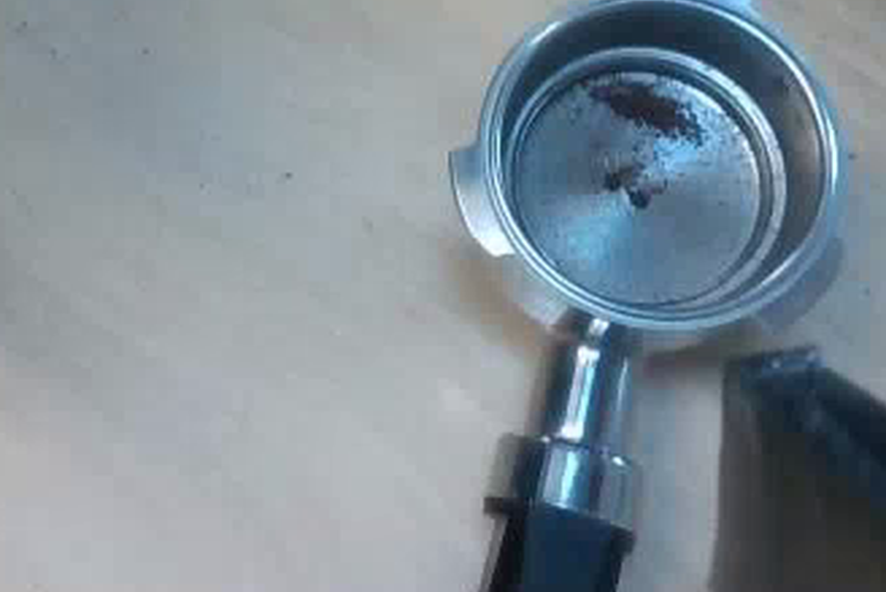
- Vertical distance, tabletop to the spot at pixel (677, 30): 6.3 centimeters.
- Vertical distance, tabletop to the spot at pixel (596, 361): 3.6 centimeters.
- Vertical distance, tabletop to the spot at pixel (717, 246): 4.7 centimeters.
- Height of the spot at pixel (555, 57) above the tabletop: 6.2 centimeters.
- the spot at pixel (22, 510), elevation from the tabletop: 0.0 centimeters.
